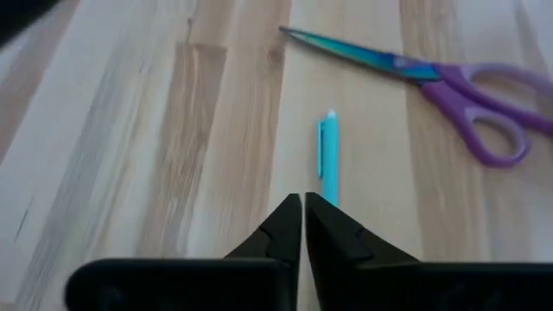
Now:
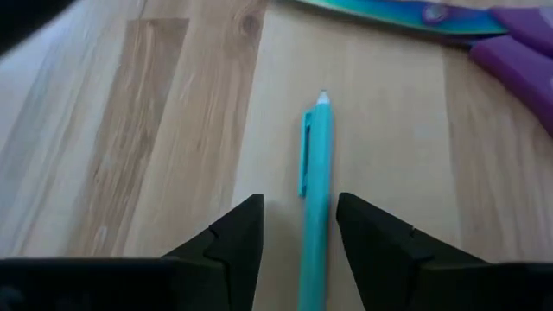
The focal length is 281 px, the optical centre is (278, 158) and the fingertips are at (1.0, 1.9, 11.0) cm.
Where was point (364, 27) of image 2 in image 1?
[355, 66]
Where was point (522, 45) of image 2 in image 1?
[449, 87]
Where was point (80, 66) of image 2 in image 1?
[140, 76]
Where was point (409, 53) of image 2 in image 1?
[384, 86]
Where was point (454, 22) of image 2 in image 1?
[411, 70]
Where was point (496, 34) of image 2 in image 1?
[435, 79]
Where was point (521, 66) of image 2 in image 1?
[449, 100]
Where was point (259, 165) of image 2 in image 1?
[289, 157]
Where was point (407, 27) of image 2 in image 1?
[383, 70]
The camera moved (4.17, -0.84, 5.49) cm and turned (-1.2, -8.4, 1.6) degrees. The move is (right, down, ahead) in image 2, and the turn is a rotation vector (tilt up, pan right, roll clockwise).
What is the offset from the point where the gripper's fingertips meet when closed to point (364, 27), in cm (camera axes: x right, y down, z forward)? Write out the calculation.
Match in image 1: (355, 66)
Lens distortion: small
Without the rotation = (355, 66) rotated by (1.2, 8.4, -1.6) degrees = (399, 52)
Parallax in x = 399 - 364 = 35 px
Pixels from centre = 399 - 278 = 121 px
Depth = (focal length * move right - pixels from centre * move ahead) / parallax = (281 * 4.17 - 121 * 5.49) / 35 = (1171.77 - 664.29) / 35 = 507.48 / 35 = 14.5 cm
Right of the camera = (x - centre x) * depth / focal length = (364 - 278) * 14.5 / 281 = 4.4 cm
Down from the camera = (y - centre y) * depth / focal length = (27 - 158) * 14.5 / 281 = -6.8 cm
From the fingertips = (right, down, depth) - fingertips = (4.4, -6.8, 14.5) - (1.0, 1.9, 11.0) = (3.4, -8.7, 3.5) cm
Between the fingers? no
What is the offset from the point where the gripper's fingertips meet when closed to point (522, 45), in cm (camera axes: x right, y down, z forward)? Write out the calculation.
Match in image 1: (449, 87)
Lens distortion: small
Without the rotation = (449, 87) rotated by (1.2, 8.4, -1.6) degrees = (510, 67)
Parallax in y = 67 - 45 = 22 px
Pixels from centre = 67 - 158 = -91 px
Depth = (focal length * move down - pixels from centre * move ahead) / parallax = (281 * (-0.84) - (-91) * 5.49) / 22 = (-236.04 - (-499.59)) / 22 = 263.55 / 22 = 12.0 cm
Right of the camera ~ 10.6 cm
Down from the camera ~ -4.9 cm
From the fingertips = (right, down, depth) - fingertips = (10.6, -4.9, 12.0) - (1.0, 1.9, 11.0) = (9.6, -6.8, 1.0) cm
Between the fingers? no
